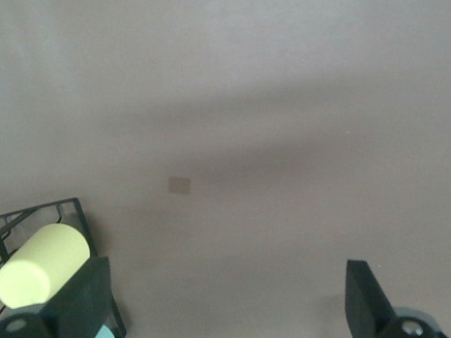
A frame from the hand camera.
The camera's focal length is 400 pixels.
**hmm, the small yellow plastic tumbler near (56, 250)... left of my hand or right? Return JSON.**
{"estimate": "left"}

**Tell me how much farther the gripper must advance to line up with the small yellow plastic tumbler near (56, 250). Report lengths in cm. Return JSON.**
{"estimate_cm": 27.8}

